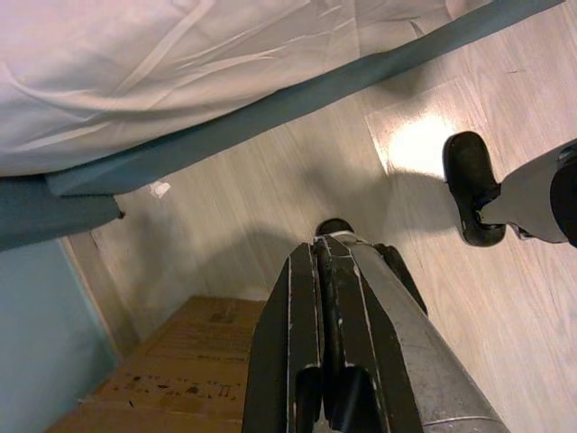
### Say the depth of the point at 489,190. Give it in mm.
approx. 546 mm

### How far does the point at 325,215 lie from the point of view of this shot (mm)?
approx. 660 mm

### How much further away from here is the point at 227,339 than the point at 385,360 (mm)?
approx. 467 mm

### dist the cardboard box near 181,370 to the point at 68,43 (mm)?
approx. 363 mm

### closer to camera: the point at 68,43 or the cardboard box near 181,370?
the point at 68,43

